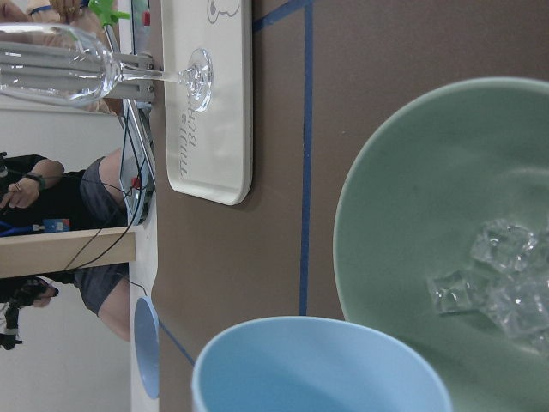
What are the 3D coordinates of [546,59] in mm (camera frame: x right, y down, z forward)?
(111, -61, 162)

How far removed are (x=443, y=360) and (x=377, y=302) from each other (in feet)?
0.12

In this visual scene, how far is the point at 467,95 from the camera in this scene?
0.14 m

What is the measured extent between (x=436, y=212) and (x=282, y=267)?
6.99 inches

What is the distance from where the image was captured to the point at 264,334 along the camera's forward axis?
17.7cm

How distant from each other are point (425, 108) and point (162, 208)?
53.0cm

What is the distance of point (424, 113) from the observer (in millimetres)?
151

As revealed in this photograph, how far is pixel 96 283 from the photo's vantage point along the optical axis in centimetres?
140.8

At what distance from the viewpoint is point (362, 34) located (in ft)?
0.81

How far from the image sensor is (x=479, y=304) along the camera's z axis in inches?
7.09

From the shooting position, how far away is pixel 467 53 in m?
0.19

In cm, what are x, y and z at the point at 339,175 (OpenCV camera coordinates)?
(4.4, -2.3, 27.5)

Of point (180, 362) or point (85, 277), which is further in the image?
point (85, 277)

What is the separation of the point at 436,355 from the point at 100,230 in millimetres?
1202

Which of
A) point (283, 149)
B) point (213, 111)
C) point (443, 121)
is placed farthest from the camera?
point (213, 111)

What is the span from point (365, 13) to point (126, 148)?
982 mm

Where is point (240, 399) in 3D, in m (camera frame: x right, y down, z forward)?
(-0.014, 0.079, 0.164)

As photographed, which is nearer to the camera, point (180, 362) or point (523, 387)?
point (523, 387)

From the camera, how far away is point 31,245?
108.8 cm

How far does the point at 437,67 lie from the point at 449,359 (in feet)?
0.47

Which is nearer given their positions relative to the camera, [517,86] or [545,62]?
[517,86]

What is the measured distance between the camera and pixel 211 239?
1.535 ft

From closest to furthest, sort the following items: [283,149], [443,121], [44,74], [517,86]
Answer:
[517,86]
[443,121]
[283,149]
[44,74]
